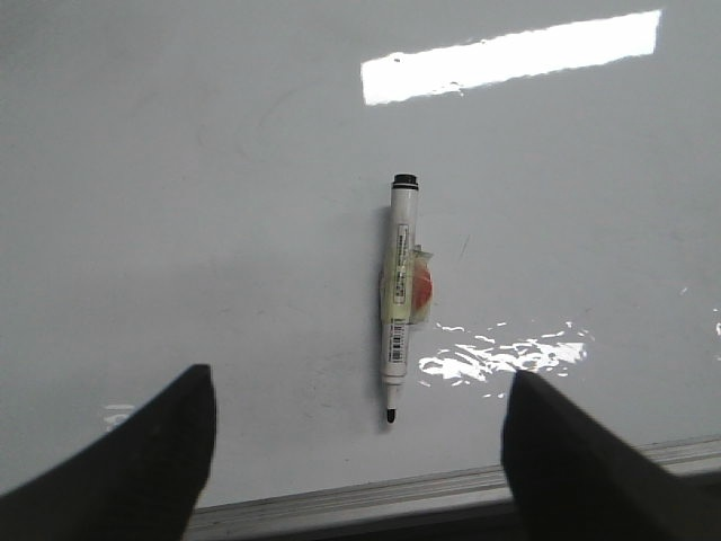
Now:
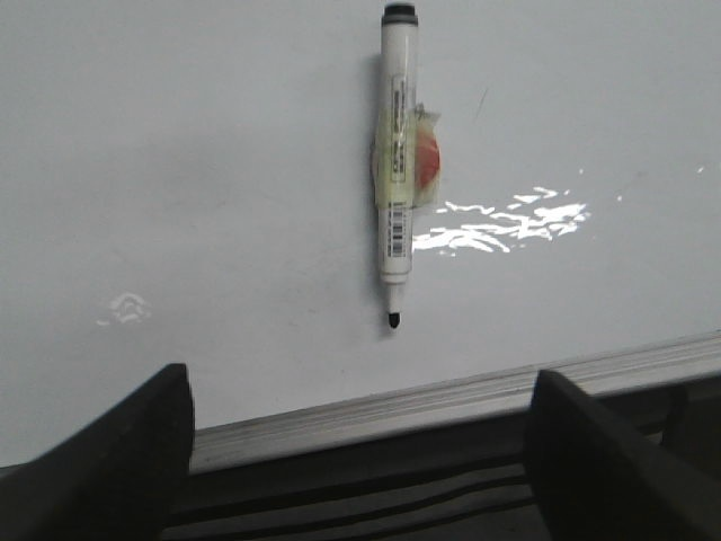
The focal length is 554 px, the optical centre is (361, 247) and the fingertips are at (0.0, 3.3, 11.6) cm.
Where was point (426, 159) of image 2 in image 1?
[421, 287]
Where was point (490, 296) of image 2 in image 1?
[470, 401]
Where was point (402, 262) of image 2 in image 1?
[400, 366]
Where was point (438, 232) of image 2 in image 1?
[429, 346]
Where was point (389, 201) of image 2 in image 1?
[391, 317]
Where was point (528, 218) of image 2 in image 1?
[501, 339]
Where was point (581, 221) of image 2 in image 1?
[543, 344]
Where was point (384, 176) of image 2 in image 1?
[388, 298]
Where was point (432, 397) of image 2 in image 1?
[420, 487]
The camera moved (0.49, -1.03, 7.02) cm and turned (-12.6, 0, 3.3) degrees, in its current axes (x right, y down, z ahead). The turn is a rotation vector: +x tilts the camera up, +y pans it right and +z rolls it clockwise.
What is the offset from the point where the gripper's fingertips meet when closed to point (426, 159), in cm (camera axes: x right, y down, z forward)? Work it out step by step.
Match in image 1: (421, 287)
Lens distortion: small
Corrected for the turn = (421, 287) rotated by (12.6, 0, -3.3) degrees = (420, 161)
Shift in x = 420 - 426 = -6 px, too small to triangulate
Depth by eye ≈ 24.2 cm
Right of the camera = (x - centre x) * depth / focal length = (426 - 361) * 24.2 / 554 = 2.8 cm
Down from the camera = (y - centre y) * depth / focal length = (159 - 247) * 24.2 / 554 = -3.8 cm
Offset = (right, down, depth) - fingertips = (2.8, -3.8, 24.2) - (0.0, 3.3, 11.6) = (2.8, -7.1, 12.6) cm
Between the fingers? no
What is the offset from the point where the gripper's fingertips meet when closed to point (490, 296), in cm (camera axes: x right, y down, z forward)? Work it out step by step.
Match in image 1: (470, 401)
Lens distortion: small
Corrected for the turn = (470, 401) rotated by (12.6, 0, -3.3) degrees = (471, 269)
Shift in y = 269 - 296 = -27 px
Pixels from centre = 269 - 247 = 22 px
Depth = (focal length * move down - pixels from centre * move ahead) / shift = (554 * (-1.03) - 22 * 7.02) / (-27) = (-570.62 - 154.44) / (-27) = -725.06 / (-27) = 26.9 cm
Right of the camera = (x - centre x) * depth / focal length = (490 - 361) * 26.9 / 554 = 6.3 cm
Down from the camera = (y - centre y) * depth / focal length = (296 - 247) * 26.9 / 554 = 2.4 cm
Offset = (right, down, depth) - fingertips = (6.3, 2.4, 26.9) - (0.0, 3.3, 11.6) = (6.3, -0.9, 15.3) cm
Between the fingers? no
